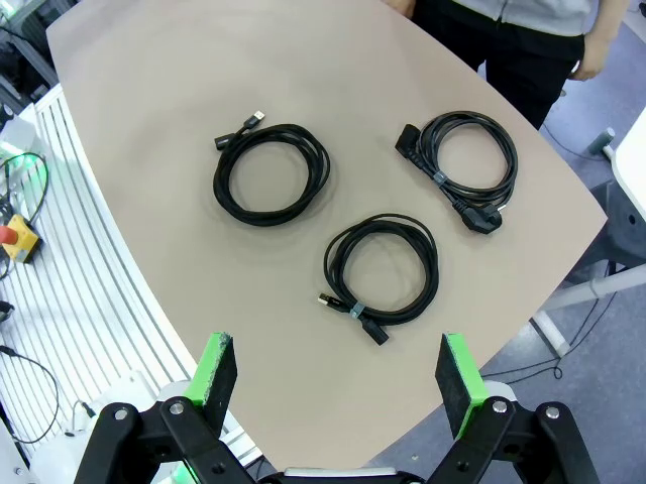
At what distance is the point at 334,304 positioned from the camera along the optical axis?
16.60 inches

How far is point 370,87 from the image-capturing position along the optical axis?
0.51m

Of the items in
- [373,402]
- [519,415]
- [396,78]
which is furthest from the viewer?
[396,78]

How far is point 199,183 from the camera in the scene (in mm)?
483

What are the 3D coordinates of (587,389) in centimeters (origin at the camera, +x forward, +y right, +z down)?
(116.7, 111.9, 59.9)

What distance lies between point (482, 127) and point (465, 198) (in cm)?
13.4

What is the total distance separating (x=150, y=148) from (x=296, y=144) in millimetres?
231

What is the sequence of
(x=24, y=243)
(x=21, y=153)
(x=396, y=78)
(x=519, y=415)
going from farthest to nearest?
1. (x=21, y=153)
2. (x=24, y=243)
3. (x=396, y=78)
4. (x=519, y=415)

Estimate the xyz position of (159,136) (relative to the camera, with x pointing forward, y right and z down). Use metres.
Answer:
(0.509, -0.257, -0.176)

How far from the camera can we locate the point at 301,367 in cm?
41.5

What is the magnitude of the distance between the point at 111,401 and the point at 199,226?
0.38m

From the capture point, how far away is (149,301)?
590 mm

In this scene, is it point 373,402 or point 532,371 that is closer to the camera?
point 373,402

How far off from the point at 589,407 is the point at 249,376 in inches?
59.93

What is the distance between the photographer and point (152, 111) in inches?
20.61

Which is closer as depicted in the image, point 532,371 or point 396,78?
point 396,78

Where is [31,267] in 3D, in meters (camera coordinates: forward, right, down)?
(0.618, -0.651, 0.042)

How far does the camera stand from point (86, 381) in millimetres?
554

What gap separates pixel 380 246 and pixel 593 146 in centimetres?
168.7

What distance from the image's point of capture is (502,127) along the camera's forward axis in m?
0.47

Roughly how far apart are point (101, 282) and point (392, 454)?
109.9 cm

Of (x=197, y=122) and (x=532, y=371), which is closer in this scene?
(x=197, y=122)

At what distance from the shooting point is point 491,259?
440 mm
